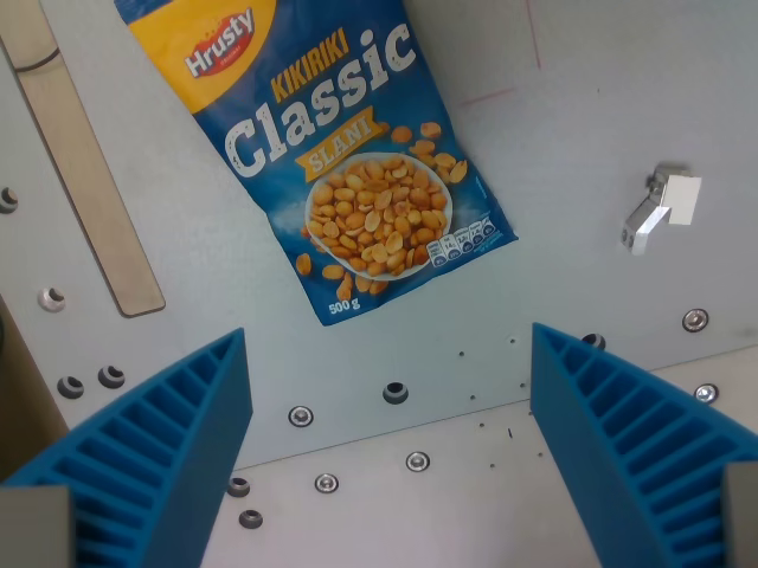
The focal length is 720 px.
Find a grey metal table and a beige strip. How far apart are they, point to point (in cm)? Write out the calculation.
Grey metal table: pixel (567, 237), depth ≈ 46.9 cm
Beige strip: pixel (82, 178), depth ≈ 44.8 cm
Difference in the image plane ≈ 30.8 cm
Depth difference = 46.9 − 44.8 = 2.1 cm
Total distance = √(difference in the image plane² + depth difference²) = √(30.8² + 2.1²) = 30.9 cm
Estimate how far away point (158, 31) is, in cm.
38.4
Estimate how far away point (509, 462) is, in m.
0.536
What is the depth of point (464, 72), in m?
0.426
